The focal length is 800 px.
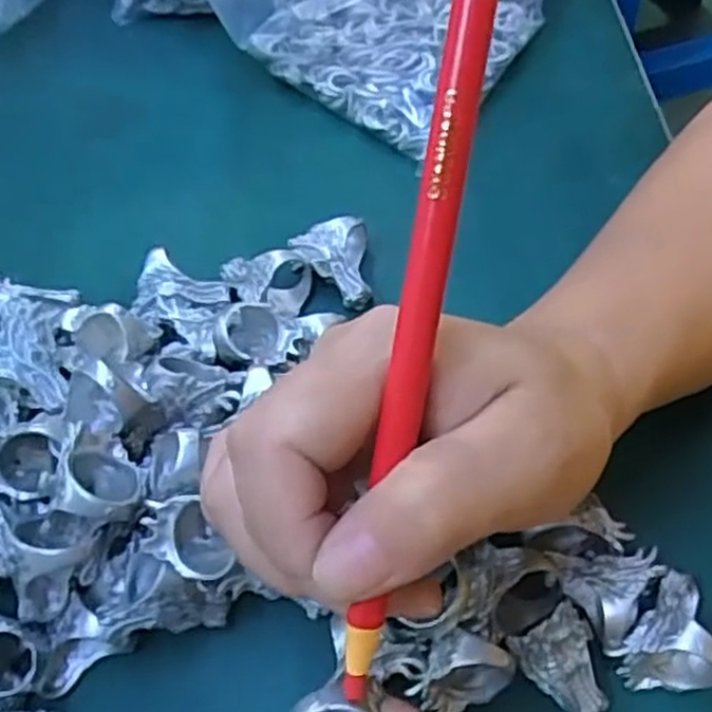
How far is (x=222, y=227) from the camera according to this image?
37.8cm

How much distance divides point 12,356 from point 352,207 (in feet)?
0.509

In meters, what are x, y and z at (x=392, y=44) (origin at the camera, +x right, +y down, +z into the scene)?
(0.020, -0.147, 0.382)

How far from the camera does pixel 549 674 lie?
0.800ft

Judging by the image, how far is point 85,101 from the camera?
1.446 ft

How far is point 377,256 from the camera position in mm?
354

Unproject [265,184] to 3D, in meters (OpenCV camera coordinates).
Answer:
(-0.040, -0.081, 0.389)

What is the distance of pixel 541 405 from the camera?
0.177 meters

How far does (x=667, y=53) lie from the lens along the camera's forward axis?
1049 millimetres

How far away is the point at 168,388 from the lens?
281mm

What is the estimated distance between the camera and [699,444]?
29.5cm

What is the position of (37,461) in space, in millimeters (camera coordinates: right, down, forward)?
(-103, 35, 276)

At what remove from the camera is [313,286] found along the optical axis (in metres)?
0.345
